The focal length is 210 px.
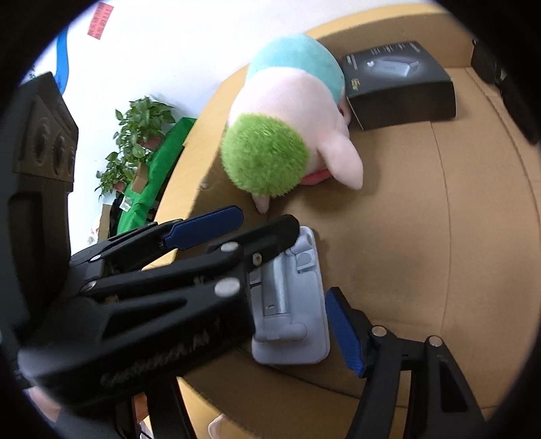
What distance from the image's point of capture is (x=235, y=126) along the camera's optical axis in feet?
0.387

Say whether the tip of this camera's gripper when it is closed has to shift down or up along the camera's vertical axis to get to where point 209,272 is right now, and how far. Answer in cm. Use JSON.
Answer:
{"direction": "up", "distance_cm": 2.2}

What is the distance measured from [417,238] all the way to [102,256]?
0.621 ft

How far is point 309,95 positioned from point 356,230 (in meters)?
0.105

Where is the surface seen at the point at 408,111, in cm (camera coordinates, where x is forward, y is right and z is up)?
(12.5, 11.8, 10.4)

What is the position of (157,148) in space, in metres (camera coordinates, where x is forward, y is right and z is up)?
(0.954, -0.620, 0.468)

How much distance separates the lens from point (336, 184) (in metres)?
0.174

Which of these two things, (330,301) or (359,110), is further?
(359,110)

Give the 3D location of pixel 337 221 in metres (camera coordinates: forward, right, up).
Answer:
(0.160, 0.053, 0.010)

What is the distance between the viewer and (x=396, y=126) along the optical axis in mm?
144

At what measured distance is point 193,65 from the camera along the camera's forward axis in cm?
63.8

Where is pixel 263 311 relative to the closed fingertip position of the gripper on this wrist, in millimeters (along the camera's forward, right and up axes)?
(19, -7, -22)

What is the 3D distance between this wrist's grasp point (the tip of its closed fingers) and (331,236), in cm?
6.6

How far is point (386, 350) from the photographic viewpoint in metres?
0.063

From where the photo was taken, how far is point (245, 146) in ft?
0.383

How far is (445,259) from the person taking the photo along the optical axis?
96 mm

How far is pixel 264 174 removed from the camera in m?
0.126

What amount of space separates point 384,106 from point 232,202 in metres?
0.165

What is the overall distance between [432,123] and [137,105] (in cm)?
124.7

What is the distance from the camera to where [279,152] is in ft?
0.388

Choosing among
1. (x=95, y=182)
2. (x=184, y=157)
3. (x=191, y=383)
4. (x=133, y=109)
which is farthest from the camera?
(x=95, y=182)

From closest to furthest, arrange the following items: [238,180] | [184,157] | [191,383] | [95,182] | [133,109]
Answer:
[191,383]
[238,180]
[184,157]
[133,109]
[95,182]

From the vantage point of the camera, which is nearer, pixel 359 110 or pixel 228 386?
pixel 228 386

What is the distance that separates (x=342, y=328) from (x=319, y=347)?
0.045m

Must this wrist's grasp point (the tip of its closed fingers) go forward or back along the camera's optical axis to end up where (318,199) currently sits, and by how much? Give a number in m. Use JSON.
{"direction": "forward", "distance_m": 0.052}

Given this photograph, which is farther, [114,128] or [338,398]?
[114,128]

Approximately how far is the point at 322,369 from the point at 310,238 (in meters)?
0.101
